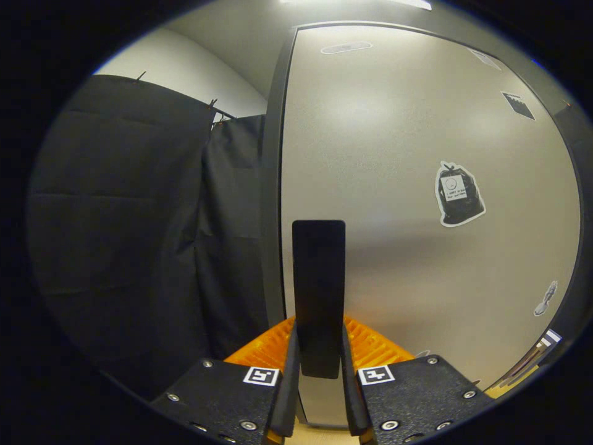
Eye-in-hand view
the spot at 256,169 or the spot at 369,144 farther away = the spot at 256,169
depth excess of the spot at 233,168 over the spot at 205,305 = 19.2 centimeters
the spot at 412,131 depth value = 11.0 centimeters
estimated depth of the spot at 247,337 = 79.0 centimeters
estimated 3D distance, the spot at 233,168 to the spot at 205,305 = 82.0 centimeters
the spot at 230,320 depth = 81.5 centimeters
